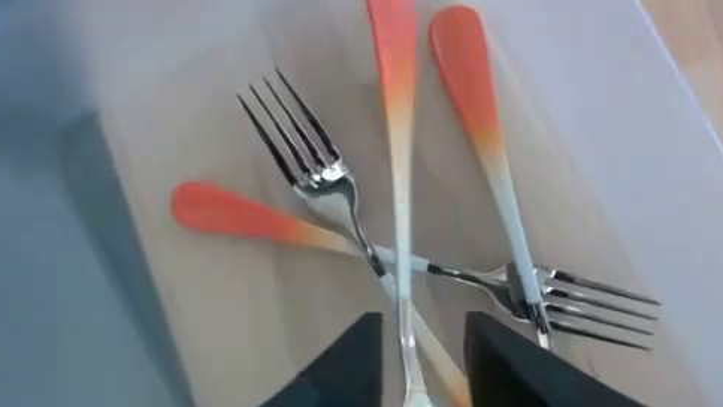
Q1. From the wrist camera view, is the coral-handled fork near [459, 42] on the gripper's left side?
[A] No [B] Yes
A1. A

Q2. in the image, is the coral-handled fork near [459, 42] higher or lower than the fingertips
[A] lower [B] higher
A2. B

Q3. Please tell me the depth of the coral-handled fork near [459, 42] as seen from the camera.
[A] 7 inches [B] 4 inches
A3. A

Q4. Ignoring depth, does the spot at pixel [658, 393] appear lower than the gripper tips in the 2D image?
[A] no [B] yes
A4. B

